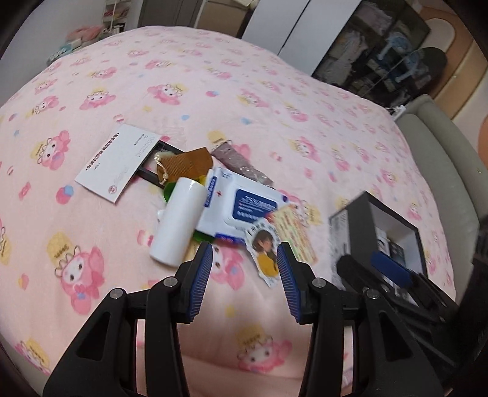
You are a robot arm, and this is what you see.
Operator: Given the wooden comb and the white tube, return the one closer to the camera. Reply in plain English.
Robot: In the comparison between the wooden comb and the white tube, the closer to the camera is the white tube.
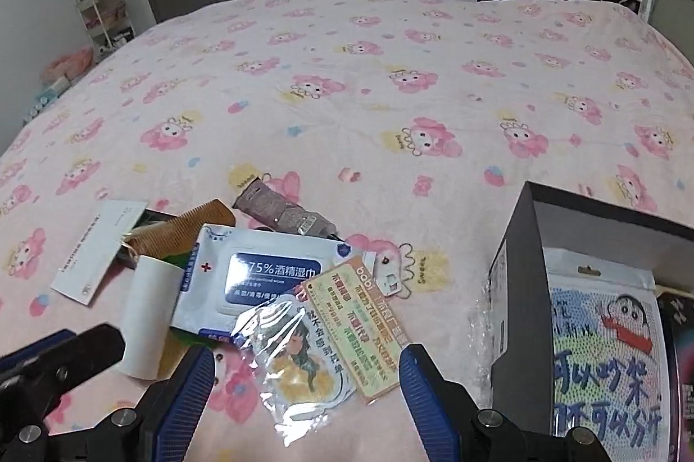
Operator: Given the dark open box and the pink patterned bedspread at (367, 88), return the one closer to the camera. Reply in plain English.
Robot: In the comparison between the dark open box and the pink patterned bedspread, the closer to the camera is the dark open box.
